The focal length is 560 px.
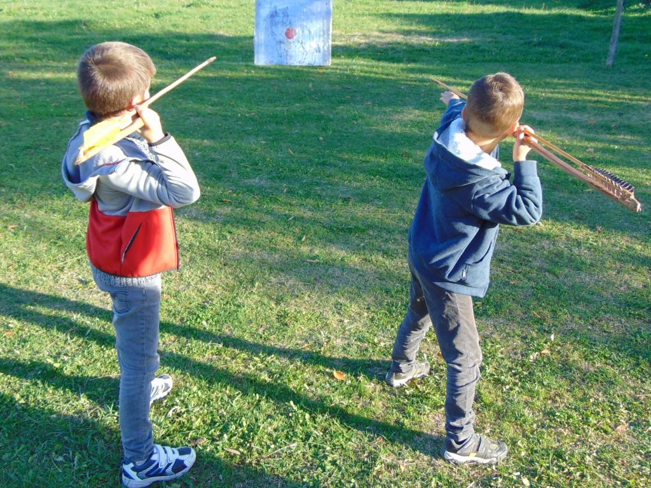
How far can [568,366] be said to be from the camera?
3.16 meters

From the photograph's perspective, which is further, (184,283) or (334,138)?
(334,138)

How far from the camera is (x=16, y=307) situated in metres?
3.52

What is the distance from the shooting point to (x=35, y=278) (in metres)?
3.84

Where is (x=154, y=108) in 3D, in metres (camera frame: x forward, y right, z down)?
(8.38, -2.56, -2.03)

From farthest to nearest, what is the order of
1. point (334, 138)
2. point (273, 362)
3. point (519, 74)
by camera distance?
1. point (519, 74)
2. point (334, 138)
3. point (273, 362)

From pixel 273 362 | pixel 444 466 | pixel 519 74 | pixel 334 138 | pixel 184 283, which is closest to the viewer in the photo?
pixel 444 466

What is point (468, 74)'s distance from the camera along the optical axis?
10.6 metres

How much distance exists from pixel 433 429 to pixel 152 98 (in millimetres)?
1961

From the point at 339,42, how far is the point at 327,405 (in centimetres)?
1169

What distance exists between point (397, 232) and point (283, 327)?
160 cm

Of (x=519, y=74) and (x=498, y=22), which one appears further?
(x=498, y=22)

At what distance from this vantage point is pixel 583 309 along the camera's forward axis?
12.1 ft

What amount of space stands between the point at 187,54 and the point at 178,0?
634 cm

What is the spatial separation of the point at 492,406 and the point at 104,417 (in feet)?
6.28

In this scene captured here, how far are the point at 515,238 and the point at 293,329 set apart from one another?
2.20m

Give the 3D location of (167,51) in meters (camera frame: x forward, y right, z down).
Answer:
(11.83, -3.33, -4.06)

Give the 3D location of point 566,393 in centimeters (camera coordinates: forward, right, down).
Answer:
(296, 127, 79)

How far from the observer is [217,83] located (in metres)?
9.78

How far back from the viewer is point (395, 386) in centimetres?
298

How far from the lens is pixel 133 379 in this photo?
7.30 feet

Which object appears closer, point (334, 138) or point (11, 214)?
point (11, 214)

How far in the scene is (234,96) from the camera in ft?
29.4
